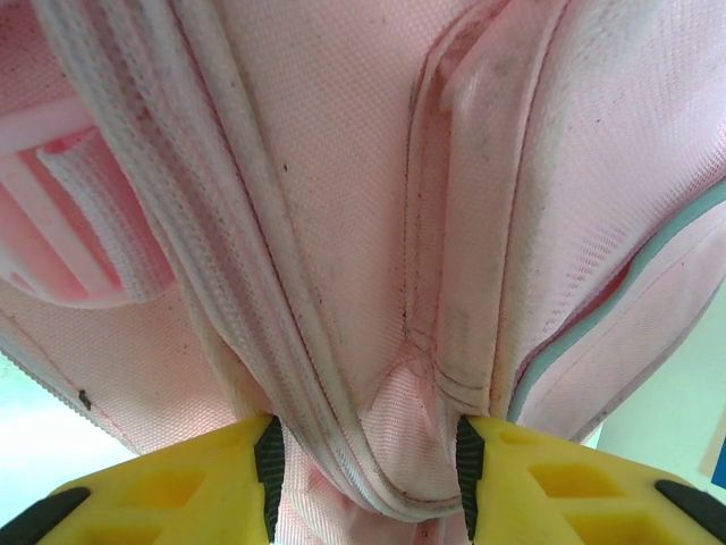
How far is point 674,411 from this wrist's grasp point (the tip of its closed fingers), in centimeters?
69.2

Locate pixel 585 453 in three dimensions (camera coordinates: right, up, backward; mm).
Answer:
(36, -30, -71)

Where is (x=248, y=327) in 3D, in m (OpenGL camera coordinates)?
(-0.019, -0.010, -0.074)

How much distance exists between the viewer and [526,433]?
0.08 m

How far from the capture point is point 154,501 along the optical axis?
6.6cm

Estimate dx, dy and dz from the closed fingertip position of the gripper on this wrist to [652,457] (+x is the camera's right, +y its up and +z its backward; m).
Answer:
(0.408, -0.231, -0.533)

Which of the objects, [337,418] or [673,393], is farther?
[673,393]

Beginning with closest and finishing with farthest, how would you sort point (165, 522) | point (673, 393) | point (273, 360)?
point (165, 522) → point (273, 360) → point (673, 393)

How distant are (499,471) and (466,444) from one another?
0.02 metres

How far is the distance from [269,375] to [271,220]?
0.03 m

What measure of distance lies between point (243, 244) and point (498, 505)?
5.6 centimetres

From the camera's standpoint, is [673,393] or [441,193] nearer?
[441,193]

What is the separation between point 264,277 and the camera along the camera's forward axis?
7.3cm

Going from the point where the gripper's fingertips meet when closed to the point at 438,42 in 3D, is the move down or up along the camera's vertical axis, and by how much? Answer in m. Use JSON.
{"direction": "up", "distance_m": 0.071}

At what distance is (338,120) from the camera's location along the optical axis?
70 mm

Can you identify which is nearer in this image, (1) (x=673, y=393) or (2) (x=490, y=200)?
(2) (x=490, y=200)

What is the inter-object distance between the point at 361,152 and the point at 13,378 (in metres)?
0.11

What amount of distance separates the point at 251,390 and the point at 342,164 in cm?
4.7

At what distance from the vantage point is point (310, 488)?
106mm

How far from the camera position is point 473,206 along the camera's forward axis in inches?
3.18

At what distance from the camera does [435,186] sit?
0.08 m

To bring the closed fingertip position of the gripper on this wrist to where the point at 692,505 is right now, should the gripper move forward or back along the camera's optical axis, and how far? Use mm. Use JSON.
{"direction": "back", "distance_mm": 36}

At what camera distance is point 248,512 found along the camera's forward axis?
0.230ft

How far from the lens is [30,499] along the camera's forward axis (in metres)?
0.13

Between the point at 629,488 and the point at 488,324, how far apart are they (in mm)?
34

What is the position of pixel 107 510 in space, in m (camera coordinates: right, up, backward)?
(-0.034, -0.032, -0.058)

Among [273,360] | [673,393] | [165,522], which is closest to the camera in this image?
[165,522]
